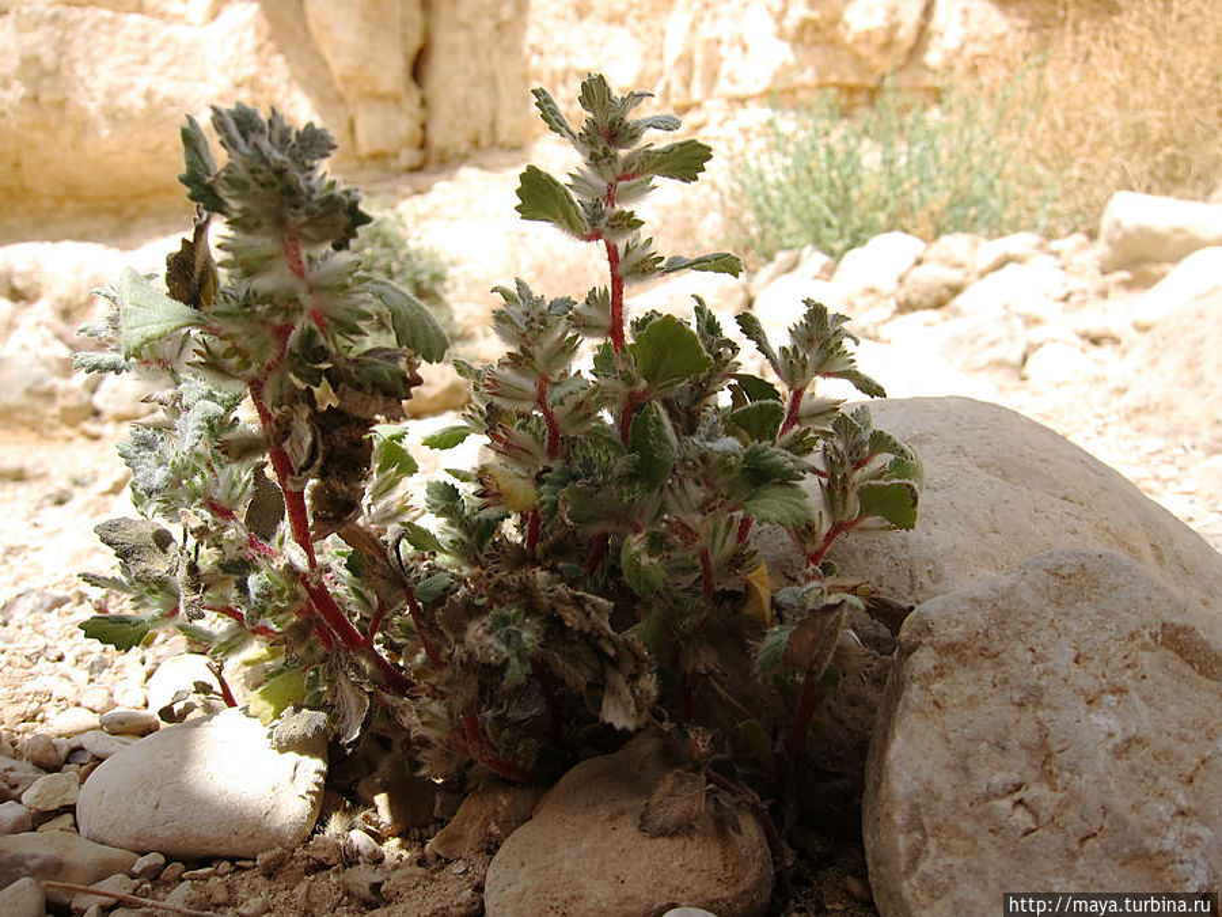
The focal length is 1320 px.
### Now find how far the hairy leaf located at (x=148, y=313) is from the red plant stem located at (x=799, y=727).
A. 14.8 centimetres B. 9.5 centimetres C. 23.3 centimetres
C. 23.3 centimetres

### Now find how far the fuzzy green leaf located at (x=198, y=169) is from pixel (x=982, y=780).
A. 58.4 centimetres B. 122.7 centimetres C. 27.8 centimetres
C. 27.8 centimetres

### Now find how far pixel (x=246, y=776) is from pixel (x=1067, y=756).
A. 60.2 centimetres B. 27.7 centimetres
B. 27.7 centimetres

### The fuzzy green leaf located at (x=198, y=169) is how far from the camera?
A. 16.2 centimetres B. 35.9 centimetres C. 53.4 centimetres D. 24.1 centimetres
B. 35.9 centimetres

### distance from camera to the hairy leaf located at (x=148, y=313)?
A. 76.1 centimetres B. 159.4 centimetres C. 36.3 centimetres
C. 36.3 centimetres

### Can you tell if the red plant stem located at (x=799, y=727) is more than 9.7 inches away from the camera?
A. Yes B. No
A. Yes

